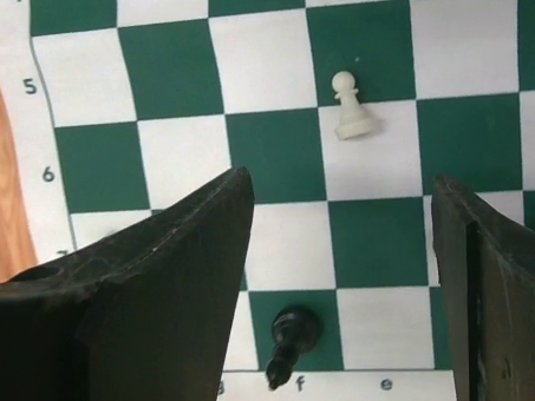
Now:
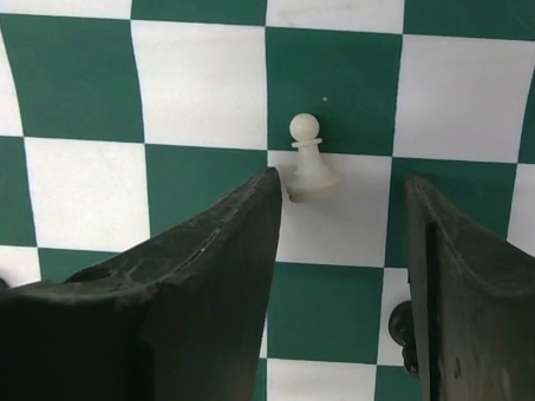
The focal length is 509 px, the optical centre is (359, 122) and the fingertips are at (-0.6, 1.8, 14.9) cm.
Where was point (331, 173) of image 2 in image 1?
[370, 117]
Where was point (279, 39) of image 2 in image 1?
[317, 16]
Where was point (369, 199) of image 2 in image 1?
[403, 136]
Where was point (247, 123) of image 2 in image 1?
[300, 87]
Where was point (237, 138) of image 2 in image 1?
[294, 100]
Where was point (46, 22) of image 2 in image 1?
[150, 29]
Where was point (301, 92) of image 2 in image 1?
[338, 56]
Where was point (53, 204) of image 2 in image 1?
[161, 172]
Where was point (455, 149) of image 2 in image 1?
[465, 86]
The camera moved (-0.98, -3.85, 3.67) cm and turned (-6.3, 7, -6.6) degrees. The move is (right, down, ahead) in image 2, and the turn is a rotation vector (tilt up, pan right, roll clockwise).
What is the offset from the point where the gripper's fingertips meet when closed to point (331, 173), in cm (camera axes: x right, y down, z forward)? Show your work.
In image 1: (370, 117)
Lens distortion: small
With the camera's turn undone = (370, 117) rotated by (6.3, -7, 6.6) degrees = (311, 58)
Shift in y = 58 - 173 = -115 px
Pixels from centre = 58 - 122 = -64 px
Depth = (focal length * move down - pixels from centre * move ahead) / shift = (509 * (-3.85) - (-64) * 3.67) / (-115) = (-1959.65 - (-234.88)) / (-115) = -1724.77 / (-115) = 15.0 cm
Right of the camera = (x - centre x) * depth / focal length = (331 - 359) * 15.0 / 509 = -0.8 cm
Down from the camera = (y - centre y) * depth / focal length = (173 - 122) * 15.0 / 509 = 1.5 cm
From the fingertips = (right, down, depth) - fingertips = (-0.8, 1.5, 15.0) - (-0.6, 1.8, 14.9) = (-0.2, -0.3, 0.1) cm
Between the fingers? yes
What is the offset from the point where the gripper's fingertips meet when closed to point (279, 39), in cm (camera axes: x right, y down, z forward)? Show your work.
In image 1: (317, 16)
Lens distortion: small
With the camera's turn undone = (317, 16) rotated by (6.3, -7, 6.6) degrees = (268, -54)
Shift in y = -54 - 39 = -93 px
Pixels from centre = -54 - 122 = -176 px
Depth = (focal length * move down - pixels from centre * move ahead) / shift = (509 * (-3.85) - (-176) * 3.67) / (-93) = (-1959.65 - (-645.92)) / (-93) = -1313.73 / (-93) = 14.1 cm
Right of the camera = (x - centre x) * depth / focal length = (279 - 359) * 14.1 / 509 = -2.2 cm
Down from the camera = (y - centre y) * depth / focal length = (39 - 122) * 14.1 / 509 = -2.3 cm
From the fingertips = (right, down, depth) - fingertips = (-2.2, -2.3, 14.1) - (-0.6, 1.8, 14.9) = (-1.6, -4.1, -0.8) cm
Between the fingers? no
